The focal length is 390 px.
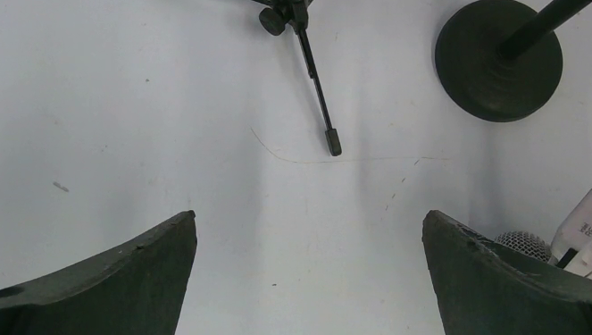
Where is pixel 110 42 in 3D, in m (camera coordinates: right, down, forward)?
(-0.152, -0.103, 0.322)

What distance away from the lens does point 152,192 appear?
303 mm

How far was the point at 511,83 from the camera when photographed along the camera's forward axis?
0.313 meters

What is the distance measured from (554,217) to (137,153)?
1.134ft

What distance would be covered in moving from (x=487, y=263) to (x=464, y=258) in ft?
0.046

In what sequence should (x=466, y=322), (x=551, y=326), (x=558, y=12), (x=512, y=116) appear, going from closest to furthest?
(x=551, y=326), (x=466, y=322), (x=558, y=12), (x=512, y=116)

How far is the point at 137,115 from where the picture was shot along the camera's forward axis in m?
0.313

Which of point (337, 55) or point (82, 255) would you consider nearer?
point (82, 255)

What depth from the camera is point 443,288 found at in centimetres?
12.4

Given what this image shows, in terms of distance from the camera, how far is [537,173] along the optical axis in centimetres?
31.6

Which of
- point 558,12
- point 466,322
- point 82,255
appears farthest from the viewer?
point 82,255

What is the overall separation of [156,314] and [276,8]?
0.248 m

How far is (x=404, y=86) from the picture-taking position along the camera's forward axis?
32.4 cm

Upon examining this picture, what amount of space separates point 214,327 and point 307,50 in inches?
8.78

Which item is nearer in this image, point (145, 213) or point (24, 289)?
point (24, 289)

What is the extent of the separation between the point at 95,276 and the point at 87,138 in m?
0.257

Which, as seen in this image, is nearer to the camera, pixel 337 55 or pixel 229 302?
pixel 229 302

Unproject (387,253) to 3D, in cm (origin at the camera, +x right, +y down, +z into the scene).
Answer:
(7.2, 6.8, 30.1)

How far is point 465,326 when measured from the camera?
0.105 m

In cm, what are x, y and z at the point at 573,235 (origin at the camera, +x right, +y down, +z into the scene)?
(13.8, 3.4, 18.3)

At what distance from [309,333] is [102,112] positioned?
238mm

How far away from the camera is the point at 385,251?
0.988ft

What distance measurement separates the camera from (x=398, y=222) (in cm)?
30.5
